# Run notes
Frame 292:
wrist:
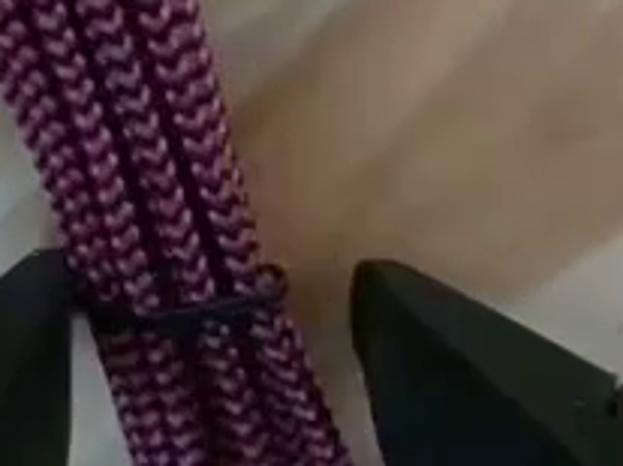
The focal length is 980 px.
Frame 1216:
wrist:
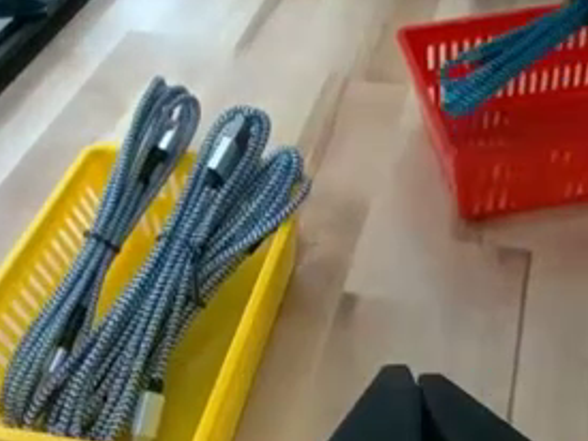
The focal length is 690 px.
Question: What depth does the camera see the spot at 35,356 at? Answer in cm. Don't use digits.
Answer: twenty-nine centimetres

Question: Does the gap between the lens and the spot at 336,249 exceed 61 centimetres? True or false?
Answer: false

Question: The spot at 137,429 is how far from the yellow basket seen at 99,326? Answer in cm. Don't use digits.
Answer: five centimetres

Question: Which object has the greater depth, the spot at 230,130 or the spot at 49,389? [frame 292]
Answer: the spot at 230,130

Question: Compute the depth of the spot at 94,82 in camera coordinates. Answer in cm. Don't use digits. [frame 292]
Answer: nine centimetres

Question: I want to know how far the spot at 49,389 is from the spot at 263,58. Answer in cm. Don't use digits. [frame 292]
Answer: four centimetres

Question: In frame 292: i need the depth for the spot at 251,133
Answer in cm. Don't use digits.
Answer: eleven centimetres

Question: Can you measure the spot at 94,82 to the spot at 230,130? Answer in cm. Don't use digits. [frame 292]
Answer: two centimetres

